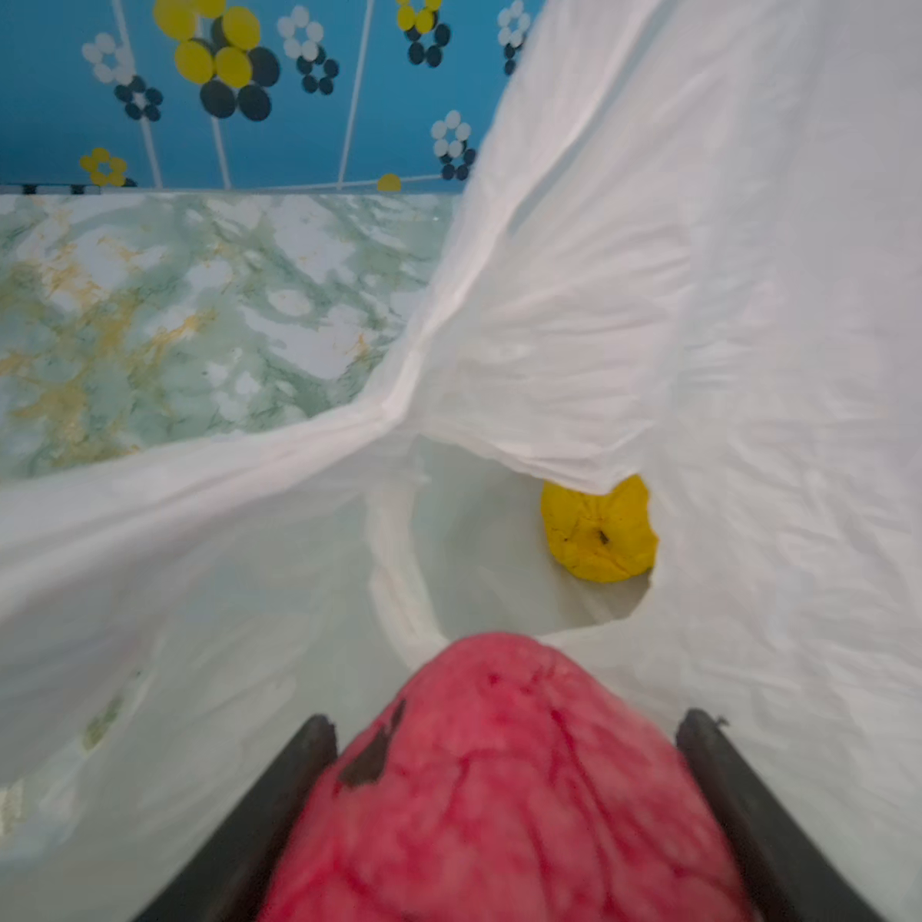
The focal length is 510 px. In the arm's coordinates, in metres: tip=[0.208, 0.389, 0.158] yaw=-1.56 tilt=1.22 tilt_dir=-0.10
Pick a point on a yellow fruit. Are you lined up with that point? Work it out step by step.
Yellow fruit: pixel (597, 531)
Going straight down, the gripper lands at: (386, 850)
Error right in the image ~ 0.094 m
Error up in the image ~ 0.132 m
Image right, in the arm's axes = (cos(yaw), sin(yaw)) = (cos(-1.56), sin(-1.56)) = (0.011, -1.000)
Image up, in the arm's axes = (-sin(yaw), cos(yaw)) = (1.000, 0.011)
Move = error right * image right + error up * image up = 0.094 * (0.011, -1.000) + 0.132 * (1.000, 0.011) = (0.133, -0.093) m
Target = tip + move = (0.208, 0.389) + (0.133, -0.093) = (0.341, 0.296) m
Distance to move = sqrt(0.133**2 + (-0.093)**2) = 0.162 m
Lined up (within 0.02 m)? 0.162 >= 0.02, so no
